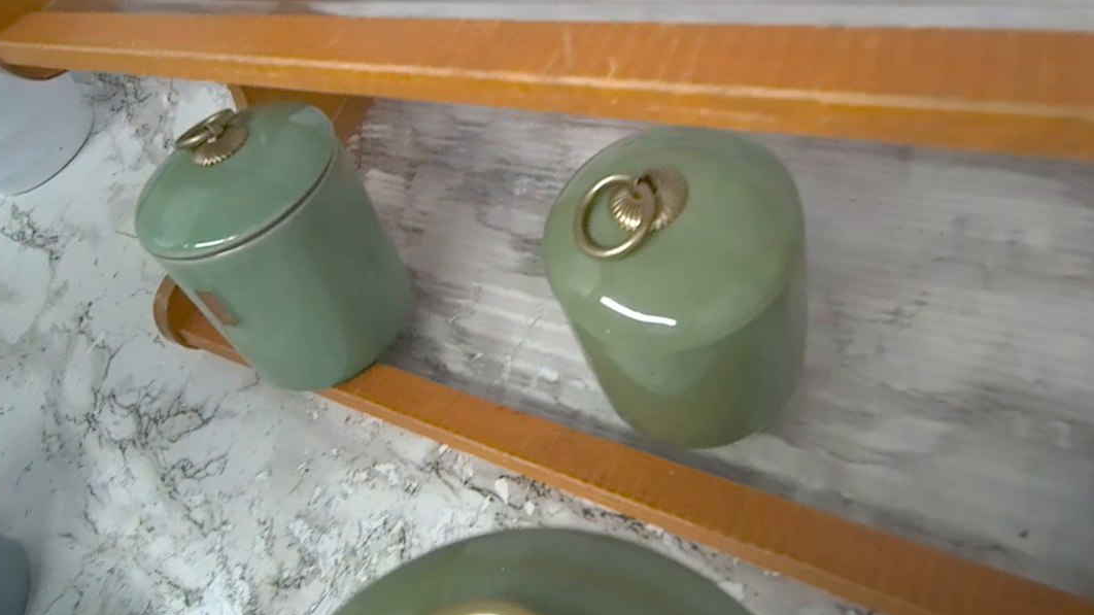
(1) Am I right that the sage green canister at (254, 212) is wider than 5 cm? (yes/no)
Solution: yes
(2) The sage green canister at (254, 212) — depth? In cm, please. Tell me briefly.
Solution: The camera is separated from the sage green canister at (254, 212) by 23.6 cm.
